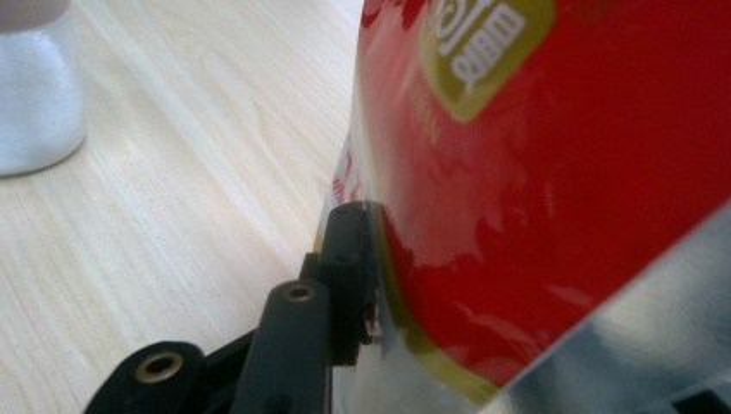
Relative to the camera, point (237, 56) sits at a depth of 33.2 cm.
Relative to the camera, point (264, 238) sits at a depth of 21.7 cm.
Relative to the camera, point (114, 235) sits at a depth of 18.3 cm.
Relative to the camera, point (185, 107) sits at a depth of 26.2 cm.
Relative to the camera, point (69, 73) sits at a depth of 18.0 cm.
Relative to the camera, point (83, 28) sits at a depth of 27.6 cm.
